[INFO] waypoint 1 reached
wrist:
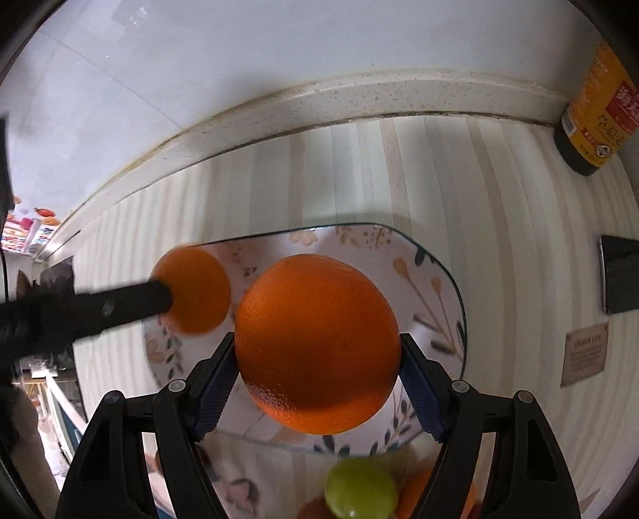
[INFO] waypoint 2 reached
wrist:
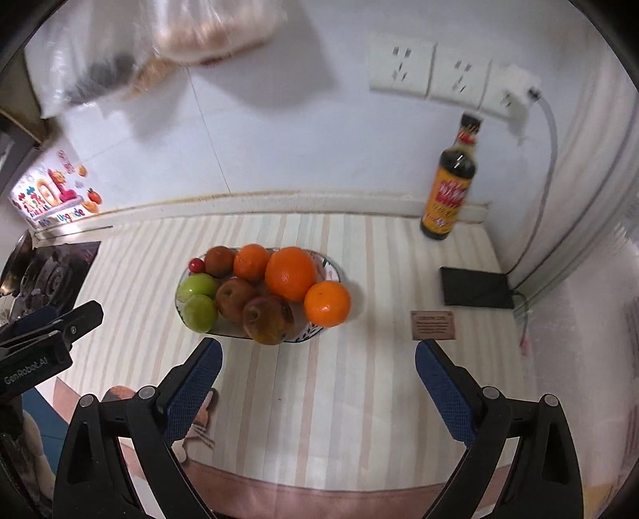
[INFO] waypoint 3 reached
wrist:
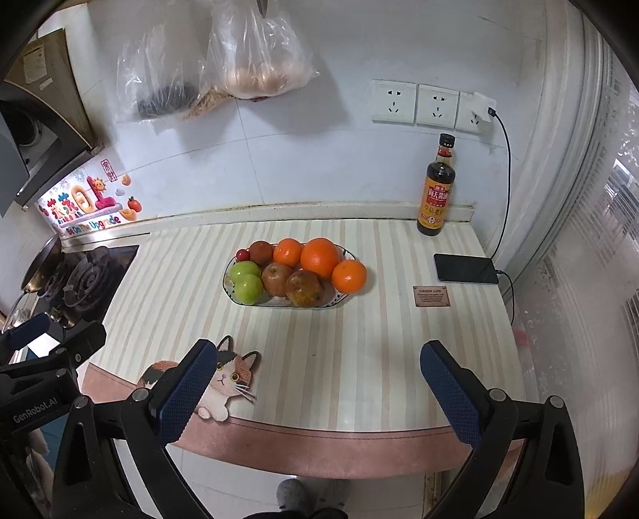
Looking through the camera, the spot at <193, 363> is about 8.8cm away.
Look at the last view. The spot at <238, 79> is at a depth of 26.6cm.
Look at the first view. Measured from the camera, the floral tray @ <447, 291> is 13.2cm away.
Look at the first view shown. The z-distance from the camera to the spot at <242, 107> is 18.1cm.
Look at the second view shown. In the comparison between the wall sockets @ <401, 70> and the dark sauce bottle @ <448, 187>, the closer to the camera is the wall sockets.
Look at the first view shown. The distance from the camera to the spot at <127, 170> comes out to 23.3cm.
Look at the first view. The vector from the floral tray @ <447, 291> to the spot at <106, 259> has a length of 45.0cm.
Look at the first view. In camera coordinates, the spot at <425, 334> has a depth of 14.5cm.
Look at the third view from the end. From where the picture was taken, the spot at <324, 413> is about 7.7cm away.
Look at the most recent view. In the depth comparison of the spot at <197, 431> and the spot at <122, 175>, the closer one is the spot at <197, 431>.
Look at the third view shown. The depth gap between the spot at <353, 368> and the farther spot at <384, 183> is 14.8cm.
